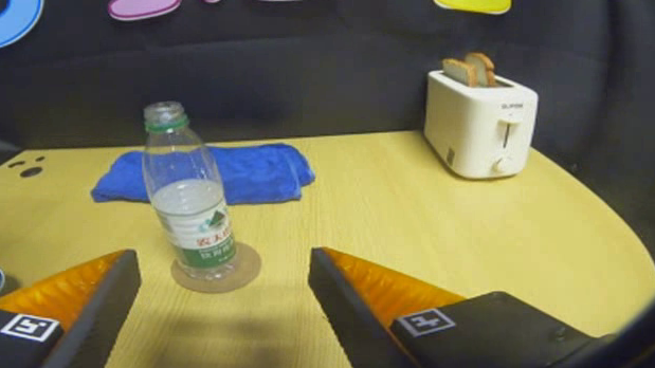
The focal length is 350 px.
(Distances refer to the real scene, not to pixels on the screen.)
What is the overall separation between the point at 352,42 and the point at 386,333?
58.4 centimetres

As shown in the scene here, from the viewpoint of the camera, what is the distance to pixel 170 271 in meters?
0.349

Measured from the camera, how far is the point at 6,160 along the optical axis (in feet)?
2.000

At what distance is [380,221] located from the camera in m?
0.446

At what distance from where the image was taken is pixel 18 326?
2.21 inches

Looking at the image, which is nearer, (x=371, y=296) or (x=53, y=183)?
(x=371, y=296)

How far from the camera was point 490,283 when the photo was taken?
1.084 feet

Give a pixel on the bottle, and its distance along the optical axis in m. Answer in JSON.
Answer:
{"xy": [188, 195], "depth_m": 0.261}

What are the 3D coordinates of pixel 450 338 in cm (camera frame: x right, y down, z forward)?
(3.8, 4.7, 8.3)

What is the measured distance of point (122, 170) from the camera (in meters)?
0.550

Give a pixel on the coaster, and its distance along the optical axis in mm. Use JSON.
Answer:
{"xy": [238, 277], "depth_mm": 350}

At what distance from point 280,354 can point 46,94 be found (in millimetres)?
706

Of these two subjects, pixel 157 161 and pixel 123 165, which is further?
pixel 123 165

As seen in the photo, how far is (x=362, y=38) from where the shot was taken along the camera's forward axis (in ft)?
1.879

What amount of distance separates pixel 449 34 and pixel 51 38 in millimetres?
765

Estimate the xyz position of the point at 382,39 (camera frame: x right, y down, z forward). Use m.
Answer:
(0.117, -0.285, 0.579)

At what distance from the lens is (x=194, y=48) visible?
53.3 cm

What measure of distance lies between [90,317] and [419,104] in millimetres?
693

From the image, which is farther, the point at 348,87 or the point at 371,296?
the point at 348,87

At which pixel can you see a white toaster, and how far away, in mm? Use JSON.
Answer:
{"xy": [479, 124], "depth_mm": 485}
